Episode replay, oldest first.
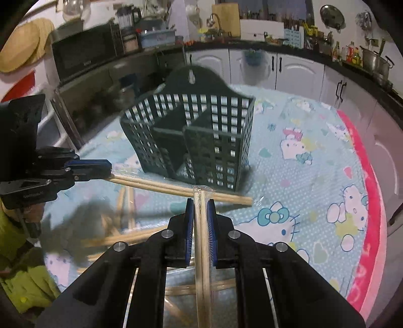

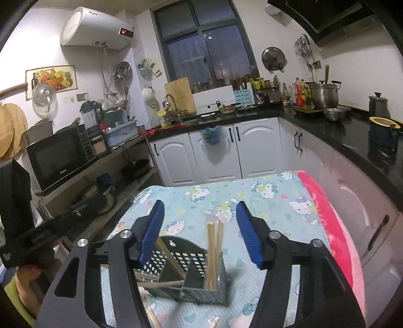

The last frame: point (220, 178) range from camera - 1.534 metres
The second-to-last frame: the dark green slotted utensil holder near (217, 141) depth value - 0.152 metres
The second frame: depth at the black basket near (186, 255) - 0.255 metres
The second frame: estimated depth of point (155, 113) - 1.830 metres
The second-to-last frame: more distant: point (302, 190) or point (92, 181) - point (92, 181)
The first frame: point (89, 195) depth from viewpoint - 0.243 metres
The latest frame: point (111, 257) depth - 0.054 metres
